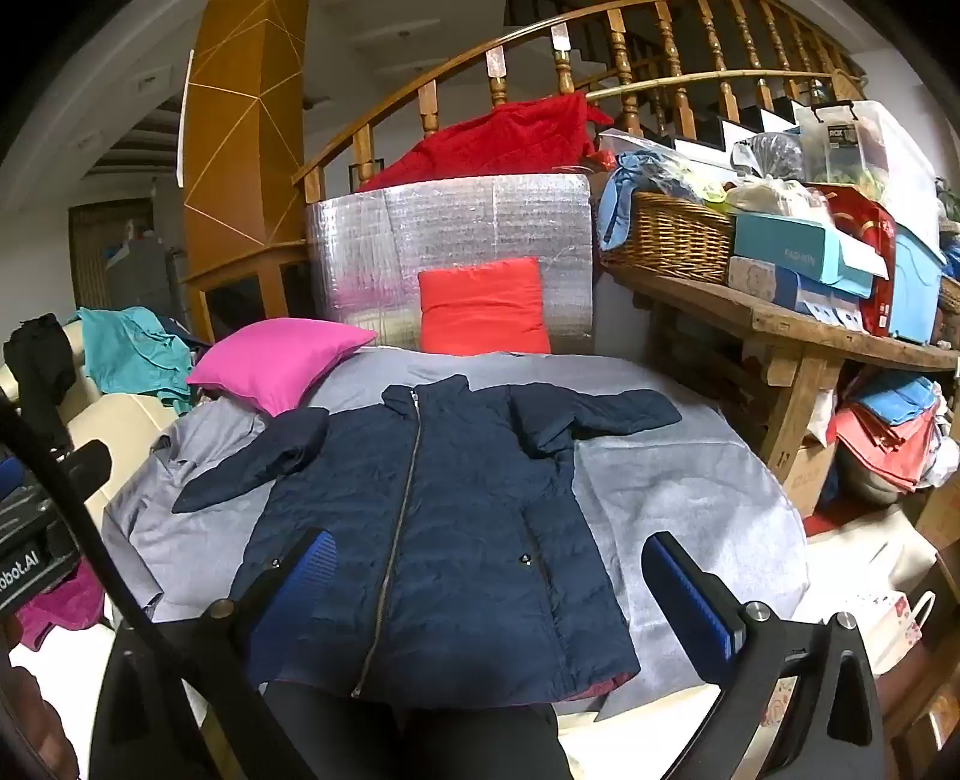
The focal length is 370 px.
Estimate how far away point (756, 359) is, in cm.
77.4
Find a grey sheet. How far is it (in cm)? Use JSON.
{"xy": [688, 477], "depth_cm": 48.0}
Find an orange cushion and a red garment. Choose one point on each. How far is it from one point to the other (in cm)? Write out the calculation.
Orange cushion: at (488, 307), depth ≈ 110.5 cm
Red garment: at (538, 136), depth ≈ 95.5 cm
Difference across the image ≈ 62.8 cm
Depth difference = 110.5 − 95.5 = 15.0 cm
Straight-line distance = √(difference across the image² + depth difference²) = √(62.8² + 15.0²) = 64.6 cm
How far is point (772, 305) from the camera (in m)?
0.53
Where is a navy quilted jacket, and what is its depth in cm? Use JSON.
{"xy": [471, 591], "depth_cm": 34.0}
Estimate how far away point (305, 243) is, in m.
1.12
